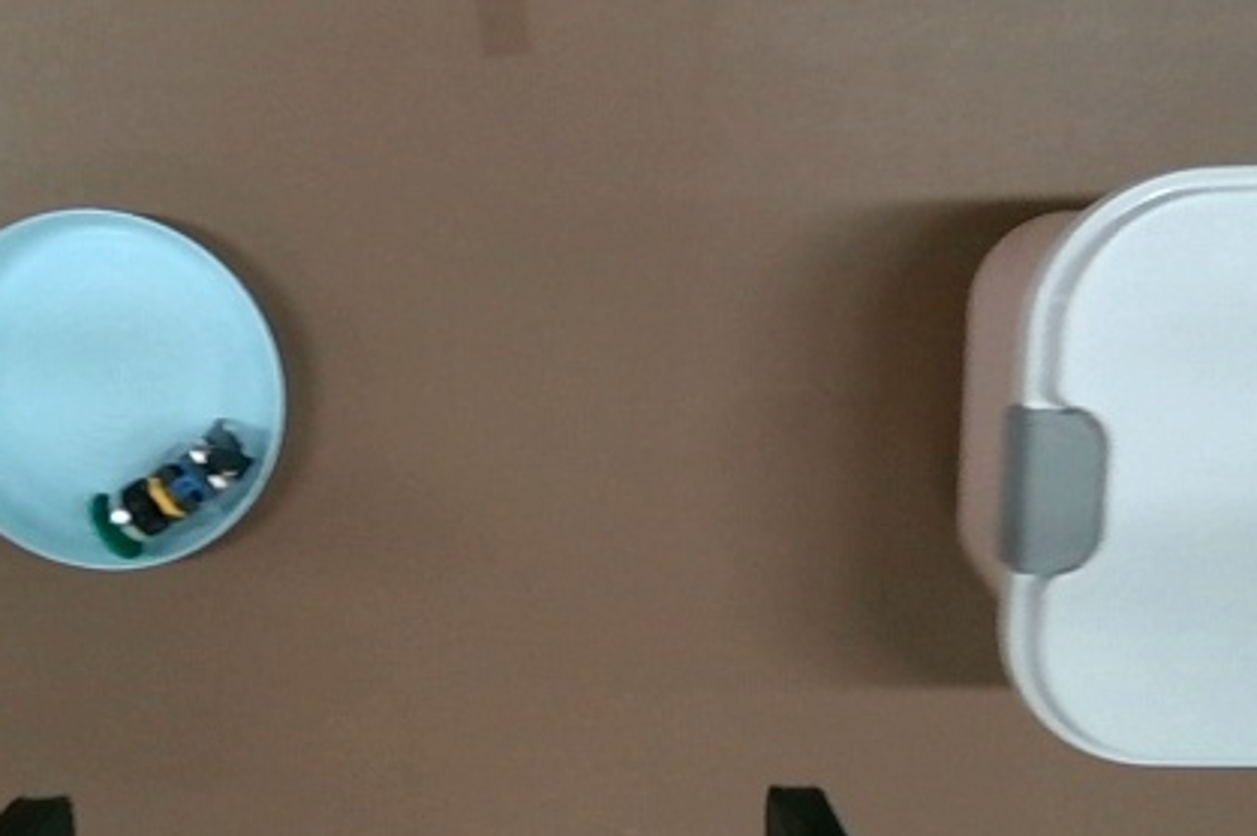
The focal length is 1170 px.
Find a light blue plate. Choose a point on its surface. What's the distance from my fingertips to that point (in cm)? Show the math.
Where the fingertips would meet: at (429, 811), depth ≈ 16.4 cm
Light blue plate: at (67, 362), depth ≈ 59.6 cm
Ahead = object depth − fingertip depth = 59.6 − 16.4 = 43.2 cm
Right of the fingertips ≈ -21.3 cm
Down from the fingertips ≈ -6.7 cm
Straight-line distance = √(ahead² + right² + down²) = √(43.2² + (-21.3)² + (-6.7)²) = 48.6 cm
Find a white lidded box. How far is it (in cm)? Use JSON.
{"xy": [1216, 572], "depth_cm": 44.3}
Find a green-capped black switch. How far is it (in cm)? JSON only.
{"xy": [169, 494], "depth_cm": 57.2}
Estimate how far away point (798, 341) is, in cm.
58.8
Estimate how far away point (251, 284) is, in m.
0.591
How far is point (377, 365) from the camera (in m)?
0.597
